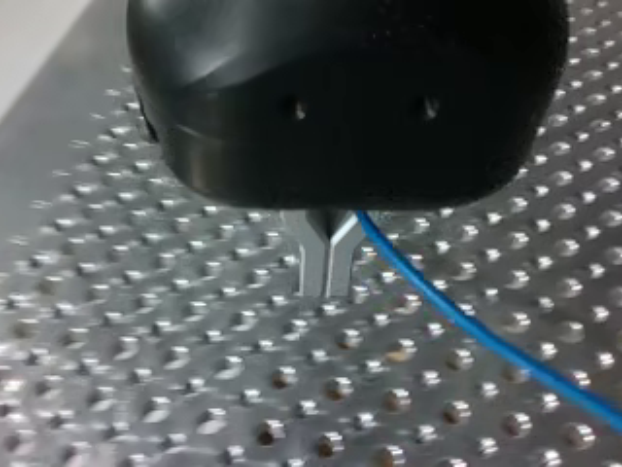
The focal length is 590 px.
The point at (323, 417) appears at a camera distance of 200 mm.
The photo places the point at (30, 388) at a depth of 204 mm.
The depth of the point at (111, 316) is 222 mm.
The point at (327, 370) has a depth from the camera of 211 mm.
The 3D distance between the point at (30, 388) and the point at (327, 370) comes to 106 mm.
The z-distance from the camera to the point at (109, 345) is 216 mm.
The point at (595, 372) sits 212 mm from the camera.
